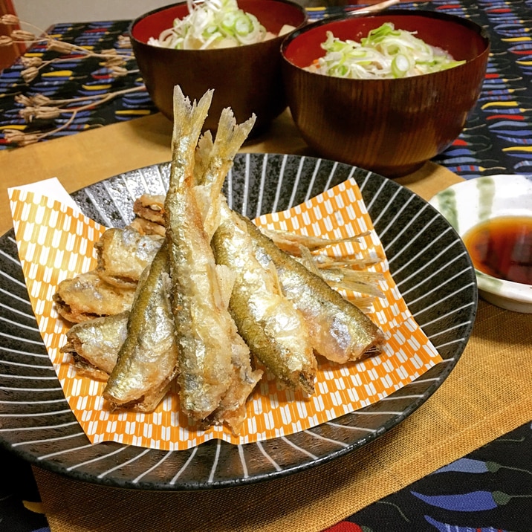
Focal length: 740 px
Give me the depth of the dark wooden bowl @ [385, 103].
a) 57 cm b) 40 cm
b)
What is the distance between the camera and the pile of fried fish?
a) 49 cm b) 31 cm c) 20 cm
b)
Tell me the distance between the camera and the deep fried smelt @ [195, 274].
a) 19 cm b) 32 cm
b)
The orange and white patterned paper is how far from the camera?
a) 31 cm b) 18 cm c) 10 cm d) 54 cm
a)
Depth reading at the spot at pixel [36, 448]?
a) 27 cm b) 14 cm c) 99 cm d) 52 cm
a)
